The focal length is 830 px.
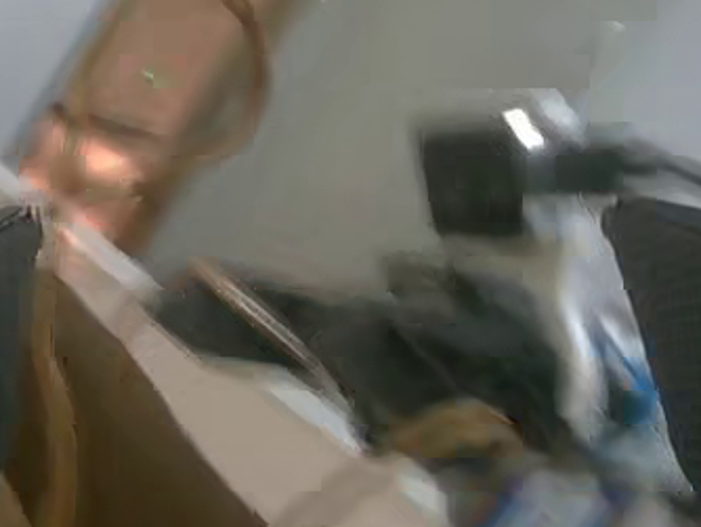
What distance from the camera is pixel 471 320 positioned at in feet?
0.805

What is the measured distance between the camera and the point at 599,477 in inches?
11.48

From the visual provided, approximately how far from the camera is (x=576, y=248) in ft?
0.793

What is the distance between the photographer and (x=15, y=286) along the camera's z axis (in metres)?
0.091

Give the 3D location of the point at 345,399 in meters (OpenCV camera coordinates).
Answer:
(-0.002, 0.039, 0.242)

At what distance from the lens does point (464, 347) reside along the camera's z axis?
241mm

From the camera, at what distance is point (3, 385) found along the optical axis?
0.086 metres

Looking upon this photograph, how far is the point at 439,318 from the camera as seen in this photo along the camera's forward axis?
245mm

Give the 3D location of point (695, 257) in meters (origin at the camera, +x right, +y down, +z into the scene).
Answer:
(0.035, -0.001, 0.088)

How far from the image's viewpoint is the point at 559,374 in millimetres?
249

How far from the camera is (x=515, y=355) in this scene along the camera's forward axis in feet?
0.801
